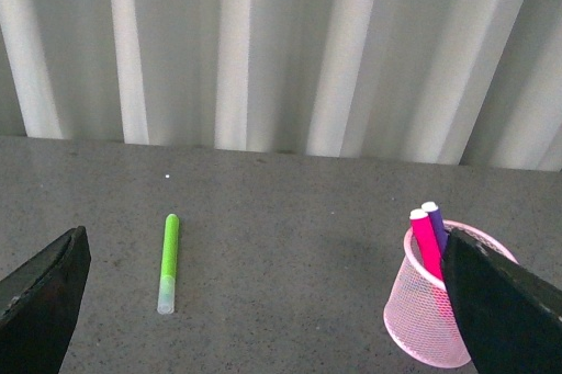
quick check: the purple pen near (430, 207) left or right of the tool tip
right
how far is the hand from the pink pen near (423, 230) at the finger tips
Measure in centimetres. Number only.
31.7
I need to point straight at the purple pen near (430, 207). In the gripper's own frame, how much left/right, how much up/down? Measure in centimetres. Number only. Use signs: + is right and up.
[17.2, -15.9]
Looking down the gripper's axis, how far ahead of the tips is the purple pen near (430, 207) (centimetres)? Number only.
22.5
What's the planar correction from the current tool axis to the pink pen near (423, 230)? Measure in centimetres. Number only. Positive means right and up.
[16.3, -17.2]
